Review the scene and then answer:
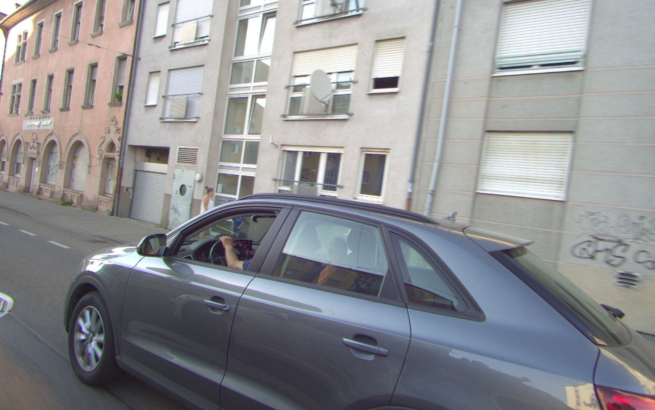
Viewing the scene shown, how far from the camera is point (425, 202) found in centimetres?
784

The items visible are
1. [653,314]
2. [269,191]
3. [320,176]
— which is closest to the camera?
[653,314]

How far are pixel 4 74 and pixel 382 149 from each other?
32.1 meters

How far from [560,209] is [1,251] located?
10981 mm

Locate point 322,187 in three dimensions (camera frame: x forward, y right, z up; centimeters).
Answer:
(945, -18, 71)

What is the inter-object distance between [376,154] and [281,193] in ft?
10.6

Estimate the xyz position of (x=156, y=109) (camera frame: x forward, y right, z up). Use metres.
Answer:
(13.54, -6.96, 4.06)

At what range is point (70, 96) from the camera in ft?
62.6

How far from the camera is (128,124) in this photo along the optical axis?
570 inches

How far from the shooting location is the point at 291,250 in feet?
10.9

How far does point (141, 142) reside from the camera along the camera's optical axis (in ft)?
45.8

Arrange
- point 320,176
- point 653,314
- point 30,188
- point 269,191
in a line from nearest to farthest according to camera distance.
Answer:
point 653,314, point 320,176, point 269,191, point 30,188

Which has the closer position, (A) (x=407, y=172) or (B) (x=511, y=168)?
(B) (x=511, y=168)

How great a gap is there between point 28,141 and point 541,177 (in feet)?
91.9

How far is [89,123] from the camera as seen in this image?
16.7 metres

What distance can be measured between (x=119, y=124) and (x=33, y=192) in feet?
35.0

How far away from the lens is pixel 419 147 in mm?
7846

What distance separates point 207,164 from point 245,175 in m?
1.51

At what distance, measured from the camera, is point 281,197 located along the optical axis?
33.5 ft

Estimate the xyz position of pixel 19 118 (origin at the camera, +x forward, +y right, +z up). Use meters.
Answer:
(22.87, -21.03, 6.23)

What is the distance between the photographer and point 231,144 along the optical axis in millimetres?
12691

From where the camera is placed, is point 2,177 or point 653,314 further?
point 2,177
